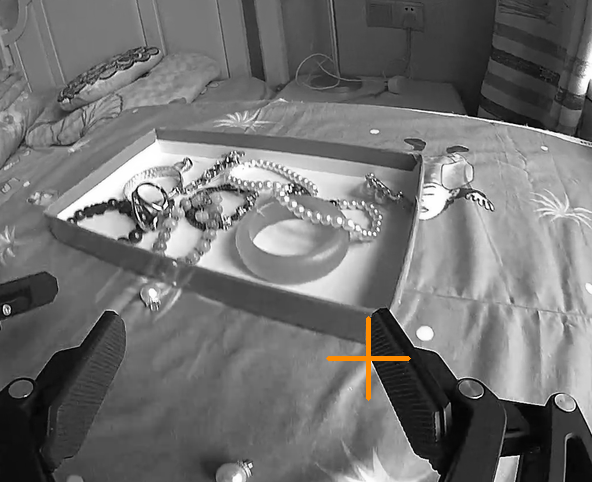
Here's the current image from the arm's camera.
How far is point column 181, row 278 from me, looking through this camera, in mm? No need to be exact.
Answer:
220 millimeters
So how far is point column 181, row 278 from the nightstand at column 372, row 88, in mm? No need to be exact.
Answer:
868 millimeters
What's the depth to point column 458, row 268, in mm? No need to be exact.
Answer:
230 millimeters
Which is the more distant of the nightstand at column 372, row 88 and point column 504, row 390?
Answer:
The nightstand at column 372, row 88
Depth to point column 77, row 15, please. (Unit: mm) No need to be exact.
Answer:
1043 millimeters
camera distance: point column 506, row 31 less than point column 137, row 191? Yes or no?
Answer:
No
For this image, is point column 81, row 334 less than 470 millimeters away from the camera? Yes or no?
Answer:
Yes
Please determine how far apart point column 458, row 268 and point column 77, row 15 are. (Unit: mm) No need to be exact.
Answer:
1577 millimeters
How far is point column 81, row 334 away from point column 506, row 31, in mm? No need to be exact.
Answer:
891 millimeters
